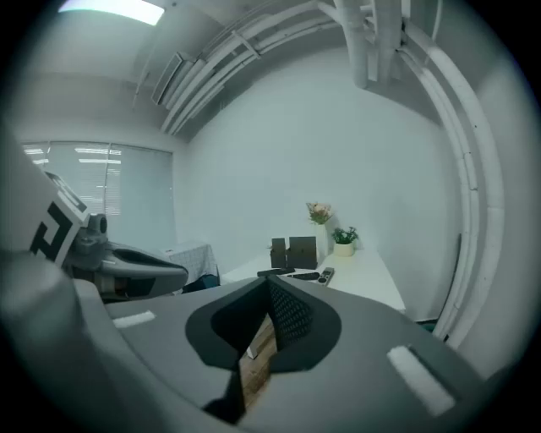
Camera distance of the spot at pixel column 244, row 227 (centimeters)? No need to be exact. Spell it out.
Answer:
One hundred thirty-five centimetres.
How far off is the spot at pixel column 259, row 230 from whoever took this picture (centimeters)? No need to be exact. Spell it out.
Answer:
One hundred twenty-five centimetres.
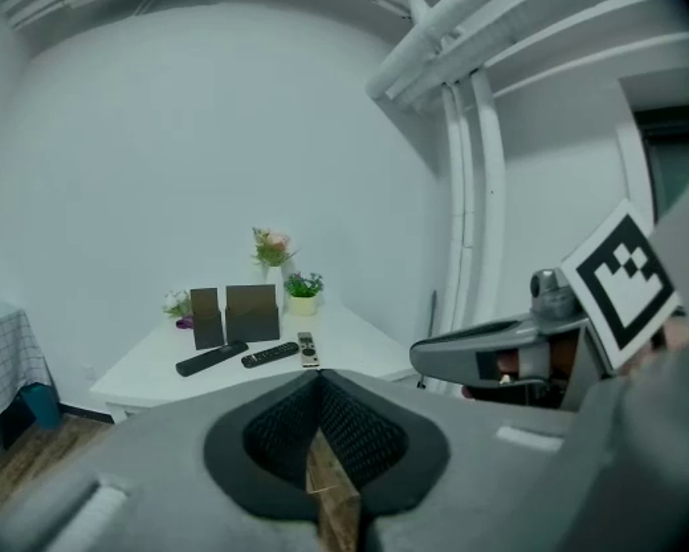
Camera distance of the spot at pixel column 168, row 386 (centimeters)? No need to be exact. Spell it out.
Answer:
Twenty-nine centimetres.
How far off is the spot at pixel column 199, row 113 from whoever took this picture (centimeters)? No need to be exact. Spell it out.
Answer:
Sixty-three centimetres.
